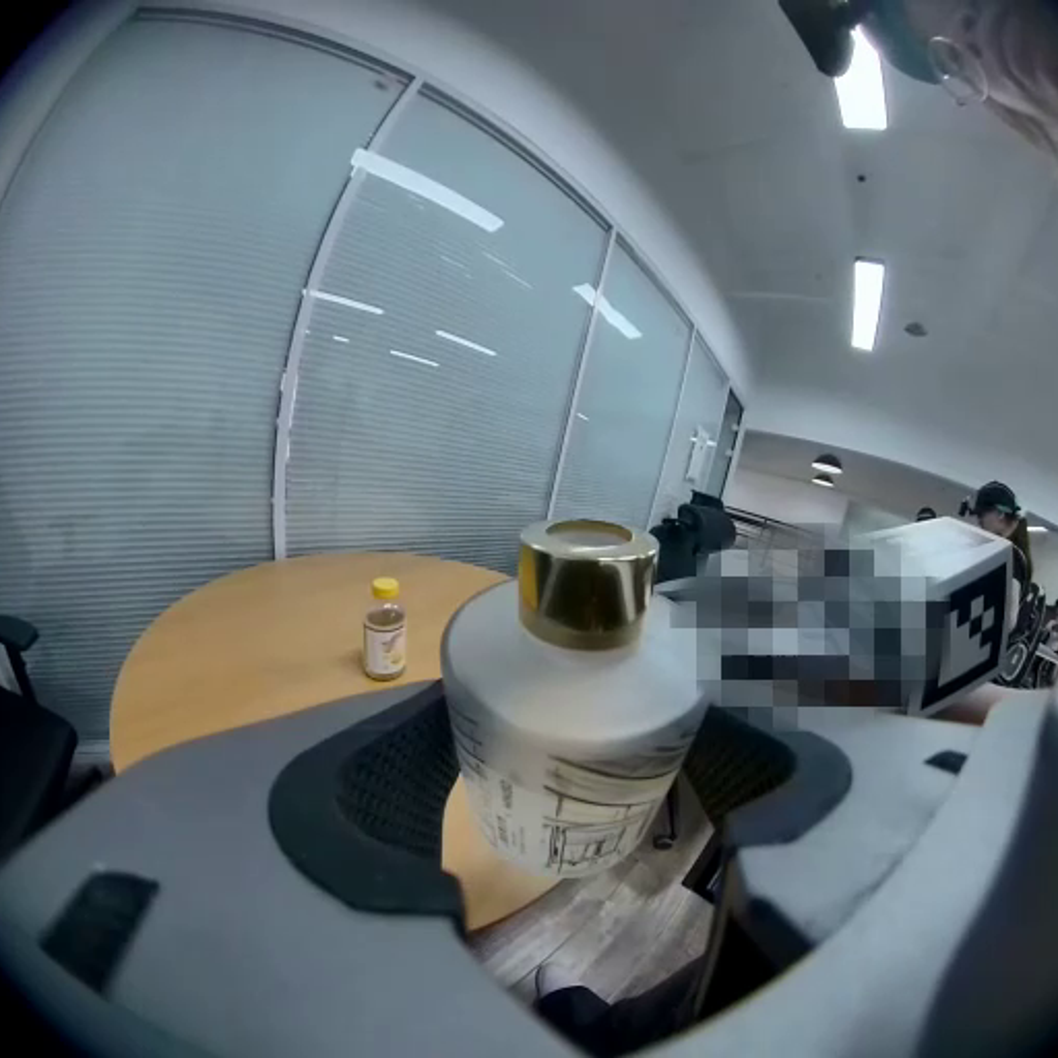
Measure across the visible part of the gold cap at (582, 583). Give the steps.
Physical size ≈ 2.5 cm
Endpoints: (518, 576), (651, 591)
Apparent size = √((651 - 518)² + (591 - 576)²) = 134 px
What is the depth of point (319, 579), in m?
0.68
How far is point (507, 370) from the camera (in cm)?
112.0
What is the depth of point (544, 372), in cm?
124.8
